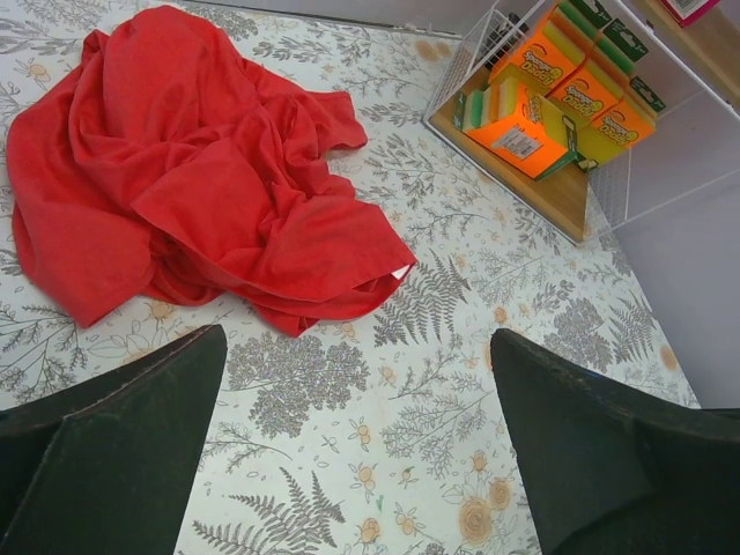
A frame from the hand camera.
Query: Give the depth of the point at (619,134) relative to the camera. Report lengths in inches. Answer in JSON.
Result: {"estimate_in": 26}
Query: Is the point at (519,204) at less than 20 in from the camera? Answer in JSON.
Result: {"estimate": false}
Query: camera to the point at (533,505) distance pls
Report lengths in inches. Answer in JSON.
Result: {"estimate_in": 4}
